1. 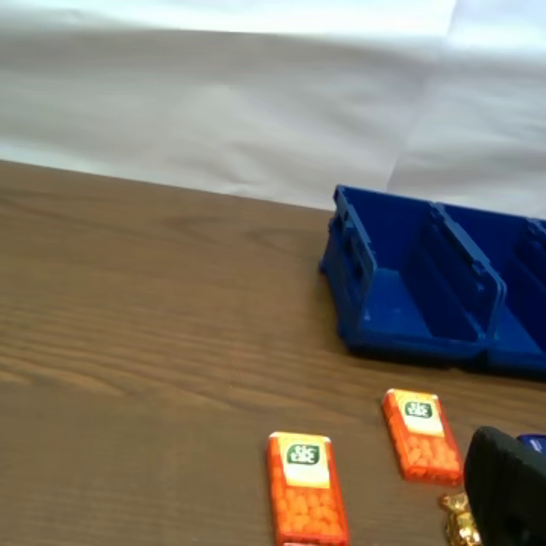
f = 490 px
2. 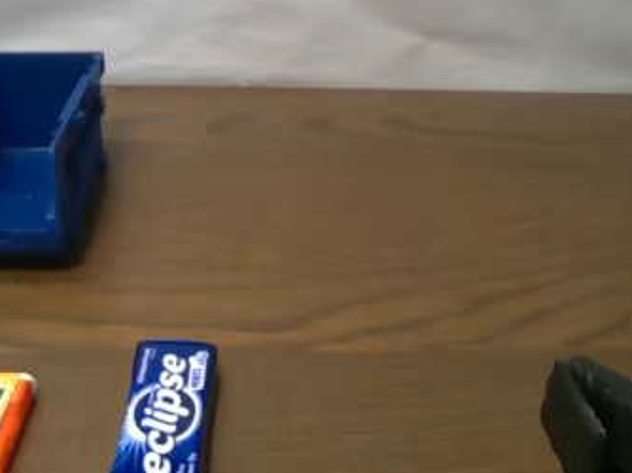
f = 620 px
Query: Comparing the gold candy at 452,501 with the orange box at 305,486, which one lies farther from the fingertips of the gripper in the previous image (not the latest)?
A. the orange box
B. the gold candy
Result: B
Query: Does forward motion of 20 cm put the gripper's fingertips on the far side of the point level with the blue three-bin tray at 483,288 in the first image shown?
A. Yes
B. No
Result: B
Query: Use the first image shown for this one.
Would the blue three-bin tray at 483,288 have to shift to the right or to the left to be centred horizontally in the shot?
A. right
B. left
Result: B
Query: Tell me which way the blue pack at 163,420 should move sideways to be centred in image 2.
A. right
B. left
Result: A
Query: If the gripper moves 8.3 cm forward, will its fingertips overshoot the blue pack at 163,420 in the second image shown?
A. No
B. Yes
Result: A
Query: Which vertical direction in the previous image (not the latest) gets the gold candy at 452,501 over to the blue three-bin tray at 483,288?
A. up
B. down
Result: A
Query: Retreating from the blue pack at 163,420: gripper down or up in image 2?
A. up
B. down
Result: A
